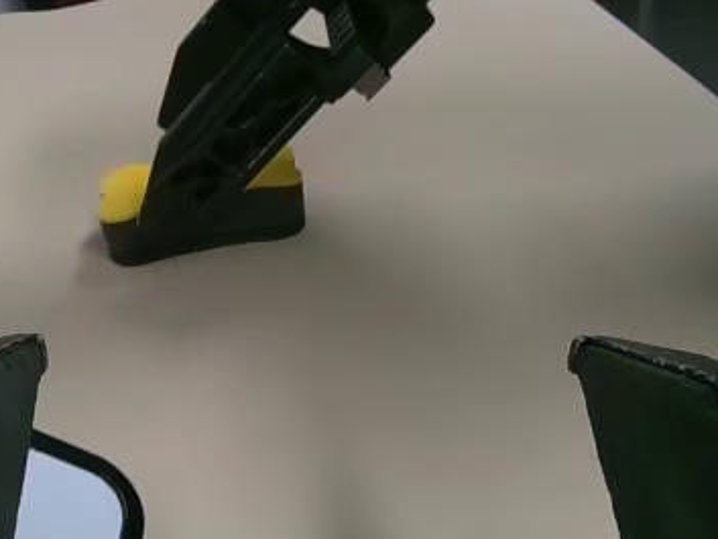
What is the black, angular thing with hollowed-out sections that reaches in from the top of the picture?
It looks like a robot arm or gripper finger.

Which is nearer in depth, the spot at (92, 232) or the spot at (25, 411)?
spot at (25, 411)

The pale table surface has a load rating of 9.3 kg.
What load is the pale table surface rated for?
9.3 kg

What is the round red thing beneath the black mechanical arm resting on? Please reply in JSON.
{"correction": "The thing beneath the black arm is not round and red; it is an elongated yellow and black block.", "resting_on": "a pale tabletop"}

How far does the spot at (609, 62) lie from the point of view of this shot in millimetres? Leave out the unit.
367

Give me the depth of the spot at (710, 112). (in millimetres) Leave out the unit.
325

Nearer to camera: the spot at (92, 468), or the eraser @ (275, 212)?
spot at (92, 468)

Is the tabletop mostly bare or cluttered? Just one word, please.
Bare

